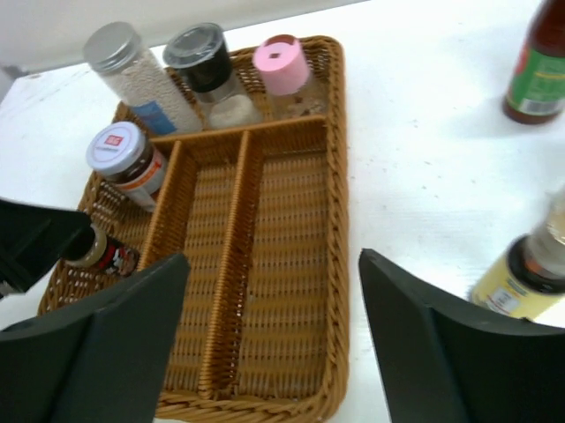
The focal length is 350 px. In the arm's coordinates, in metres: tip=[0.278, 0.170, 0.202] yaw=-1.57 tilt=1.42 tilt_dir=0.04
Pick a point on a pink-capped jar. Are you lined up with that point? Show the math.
Pink-capped jar: at (295, 92)
Where the gripper would land if lowered straight down: (327, 324)
Offset right in the image: about -0.009 m
Offset up in the image: about 0.215 m
Image right, in the arm's axes = (cos(yaw), sin(yaw)) = (cos(-1.57), sin(-1.57)) = (0.001, -1.000)
Image up, in the arm's axes = (-sin(yaw), cos(yaw)) = (1.000, 0.001)
Move = offset right * image right + offset up * image up = -0.009 * (0.001, -1.000) + 0.215 * (1.000, 0.001) = (0.215, 0.009) m
Goal = tip + move = (0.278, 0.170) + (0.215, 0.009) = (0.493, 0.179) m
Distance to move = sqrt(0.215^2 + 0.009^2) = 0.215 m
Lined up (within 0.02 m)? 0.215 >= 0.02, so no
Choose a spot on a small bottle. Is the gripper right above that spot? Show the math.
Small bottle: at (197, 53)
Where the gripper would land if lowered straight down: (327, 324)
Offset right in the image: about -0.086 m
Offset up in the image: about 0.232 m
Image right, in the arm's axes = (cos(yaw), sin(yaw)) = (cos(-1.57), sin(-1.57)) = (0.001, -1.000)
Image up, in the arm's axes = (-sin(yaw), cos(yaw)) = (1.000, 0.001)
Move = offset right * image right + offset up * image up = -0.086 * (0.001, -1.000) + 0.232 * (1.000, 0.001) = (0.232, 0.086) m
Goal = tip + move = (0.278, 0.170) + (0.232, 0.086) = (0.510, 0.256) m
Distance to move = sqrt(0.232^2 + 0.086^2) = 0.247 m
Lined up (within 0.02 m)? 0.247 >= 0.02, so no
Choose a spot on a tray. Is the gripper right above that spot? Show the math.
Tray: at (252, 203)
Where the gripper would land if lowered straight down: (327, 324)
Offset right in the image: about -0.075 m
Offset up in the image: about 0.137 m
Image right, in the arm's axes = (cos(yaw), sin(yaw)) = (cos(-1.57), sin(-1.57)) = (0.001, -1.000)
Image up, in the arm's axes = (-sin(yaw), cos(yaw)) = (1.000, 0.001)
Move = offset right * image right + offset up * image up = -0.075 * (0.001, -1.000) + 0.137 * (1.000, 0.001) = (0.137, 0.075) m
Goal = tip + move = (0.278, 0.170) + (0.137, 0.075) = (0.415, 0.245) m
Distance to move = sqrt(0.137^2 + 0.075^2) = 0.156 m
Lined up (within 0.02 m)? 0.156 >= 0.02, so no
